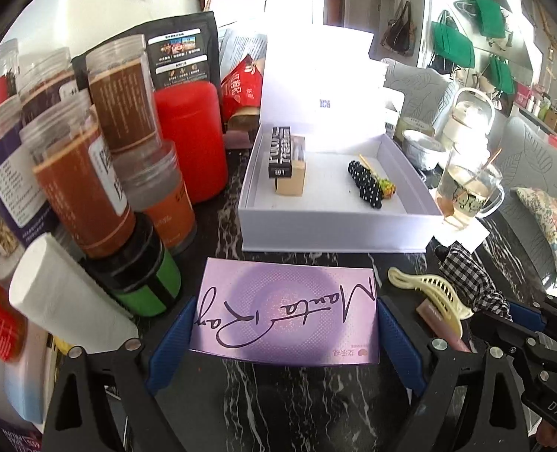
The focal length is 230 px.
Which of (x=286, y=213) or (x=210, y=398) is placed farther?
(x=286, y=213)

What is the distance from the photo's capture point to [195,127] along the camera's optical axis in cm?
22.9

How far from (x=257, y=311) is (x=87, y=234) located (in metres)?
0.134

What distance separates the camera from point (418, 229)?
217 millimetres

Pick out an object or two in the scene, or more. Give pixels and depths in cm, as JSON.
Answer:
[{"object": "red canister", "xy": [192, 137], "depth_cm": 23.3}, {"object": "open white box", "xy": [333, 226], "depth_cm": 21.8}, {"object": "scrunchie", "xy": [467, 274], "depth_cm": 10.6}, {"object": "green-banded tub", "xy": [143, 278], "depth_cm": 15.6}]

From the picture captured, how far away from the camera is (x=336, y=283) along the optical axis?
107 mm

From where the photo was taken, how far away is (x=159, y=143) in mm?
188

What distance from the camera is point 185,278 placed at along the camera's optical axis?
222mm

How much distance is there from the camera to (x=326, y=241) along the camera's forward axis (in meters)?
0.234

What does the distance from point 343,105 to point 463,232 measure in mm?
293

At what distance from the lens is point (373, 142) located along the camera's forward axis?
0.371 m

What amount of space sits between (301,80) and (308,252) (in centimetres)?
32.3

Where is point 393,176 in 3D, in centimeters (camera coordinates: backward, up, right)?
(-32.8, 8.2, 18.3)

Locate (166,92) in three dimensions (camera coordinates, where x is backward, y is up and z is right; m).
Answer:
(-0.212, 0.157, -0.131)

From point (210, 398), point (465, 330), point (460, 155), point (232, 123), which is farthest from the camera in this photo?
point (232, 123)

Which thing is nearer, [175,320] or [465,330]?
[175,320]

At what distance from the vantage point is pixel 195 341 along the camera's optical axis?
0.092 meters
